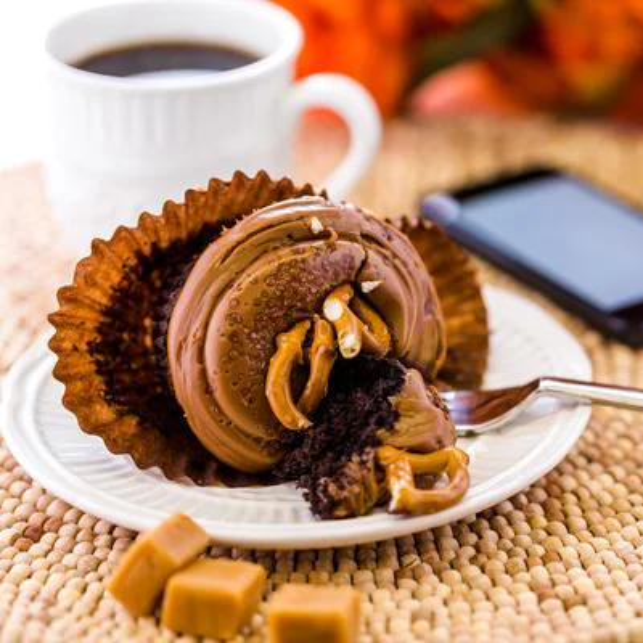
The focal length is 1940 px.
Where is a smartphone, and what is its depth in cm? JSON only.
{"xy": [595, 256], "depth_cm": 63.6}
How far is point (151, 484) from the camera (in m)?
0.48
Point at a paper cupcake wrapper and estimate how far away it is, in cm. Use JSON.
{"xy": [147, 298], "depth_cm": 50.3}
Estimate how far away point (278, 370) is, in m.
0.47
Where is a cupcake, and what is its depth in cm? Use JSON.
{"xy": [275, 346], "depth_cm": 48.1}
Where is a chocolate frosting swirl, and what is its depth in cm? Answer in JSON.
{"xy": [277, 299], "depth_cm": 48.0}
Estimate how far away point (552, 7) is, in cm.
72.9
